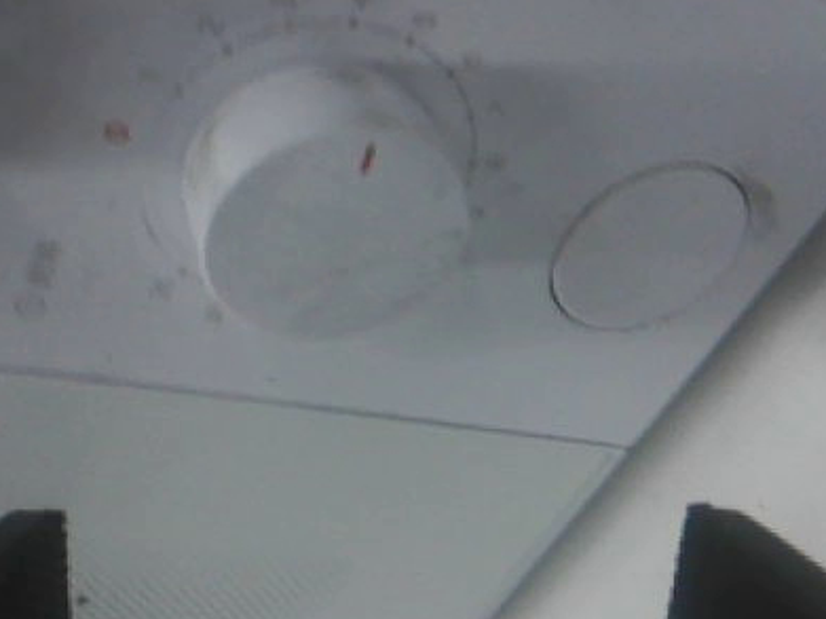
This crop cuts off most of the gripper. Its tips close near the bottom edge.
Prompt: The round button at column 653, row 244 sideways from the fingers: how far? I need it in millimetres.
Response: right: 50

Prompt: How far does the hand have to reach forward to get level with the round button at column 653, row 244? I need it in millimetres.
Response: 67

